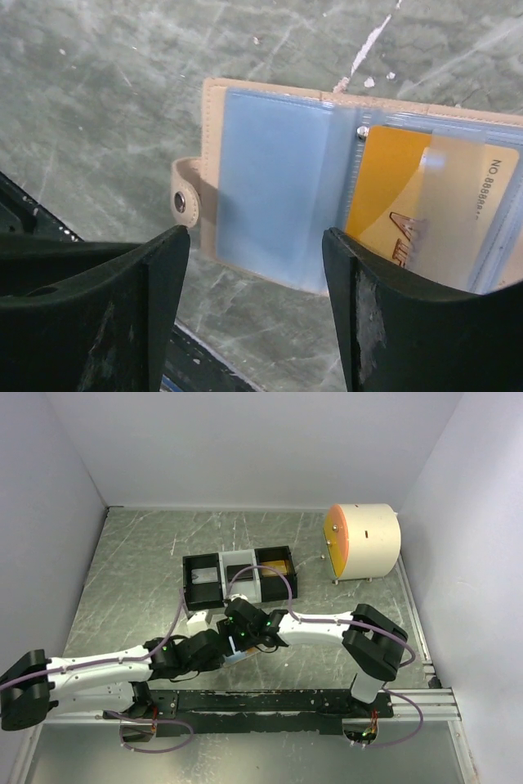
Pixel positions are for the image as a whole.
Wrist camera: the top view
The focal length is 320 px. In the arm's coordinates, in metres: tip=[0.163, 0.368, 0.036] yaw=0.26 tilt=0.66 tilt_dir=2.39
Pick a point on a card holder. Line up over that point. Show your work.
Card holder: at (269, 196)
Spot straight below the gripper: (273, 217)
Offset right in the picture ~ -0.001 m
Offset up in the picture ~ 0.012 m
Picture right, in the arm's axes = (cos(yaw), sin(yaw)) = (cos(0.26), sin(0.26)) = (0.966, 0.257)
Picture up, in the arm's axes = (-sin(yaw), cos(yaw)) = (-0.257, 0.966)
Move = offset right * picture right + offset up * picture up = -0.001 * (0.966, 0.257) + 0.012 * (-0.257, 0.966) = (-0.004, 0.011) m
New position = tip + move = (0.163, 0.368) + (-0.004, 0.011) = (0.159, 0.379) m
Length of the move = sqrt((-0.004)**2 + 0.011**2) = 0.012 m
Lined up already (within 0.02 m)? 0.012 < 0.02, so yes
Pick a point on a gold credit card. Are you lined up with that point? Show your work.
Gold credit card: at (388, 192)
Spot straight below the gripper: (273, 217)
Offset right in the picture ~ 0.053 m
Offset up in the picture ~ 0.022 m
Picture right, in the arm's axes = (cos(yaw), sin(yaw)) = (cos(0.26), sin(0.26)) = (0.966, 0.257)
Picture up, in the arm's axes = (-sin(yaw), cos(yaw)) = (-0.257, 0.966)
Move = offset right * picture right + offset up * picture up = 0.053 * (0.966, 0.257) + 0.022 * (-0.257, 0.966) = (0.046, 0.035) m
New position = tip + move = (0.163, 0.368) + (0.046, 0.035) = (0.209, 0.403) m
Length of the move = sqrt(0.046**2 + 0.035**2) = 0.058 m
Lined up (within 0.02 m)? 0.058 >= 0.02, so no
